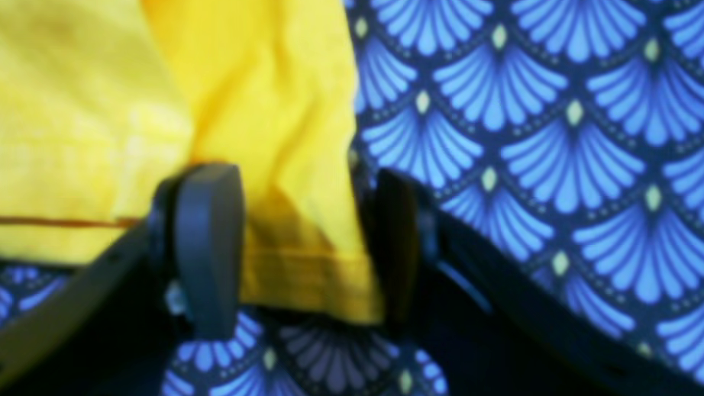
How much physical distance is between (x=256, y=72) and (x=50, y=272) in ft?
0.261

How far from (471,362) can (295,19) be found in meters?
0.093

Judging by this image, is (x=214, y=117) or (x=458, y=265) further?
(x=214, y=117)

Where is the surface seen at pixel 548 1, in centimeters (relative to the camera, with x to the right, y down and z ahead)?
(5.3, -5.4, 12.6)

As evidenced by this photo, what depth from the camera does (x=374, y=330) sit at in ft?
0.381

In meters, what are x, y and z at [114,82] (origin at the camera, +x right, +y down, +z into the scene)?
(-0.064, -0.031, 0.108)

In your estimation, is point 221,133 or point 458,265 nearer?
point 458,265

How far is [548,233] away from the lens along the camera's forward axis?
11.7 cm

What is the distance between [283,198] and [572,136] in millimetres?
79

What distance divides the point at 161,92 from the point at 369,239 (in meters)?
0.067

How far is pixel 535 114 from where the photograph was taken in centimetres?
12.1

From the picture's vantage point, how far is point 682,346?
112 mm

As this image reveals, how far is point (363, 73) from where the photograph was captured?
12.4cm

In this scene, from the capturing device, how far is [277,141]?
0.109 meters

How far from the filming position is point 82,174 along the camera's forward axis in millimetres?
105

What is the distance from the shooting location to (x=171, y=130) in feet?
0.357

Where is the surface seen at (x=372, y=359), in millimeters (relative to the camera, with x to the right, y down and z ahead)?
(6, 45, 115)

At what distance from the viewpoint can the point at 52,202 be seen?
0.104m

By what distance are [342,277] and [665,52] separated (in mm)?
105

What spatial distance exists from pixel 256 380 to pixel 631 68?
133 millimetres
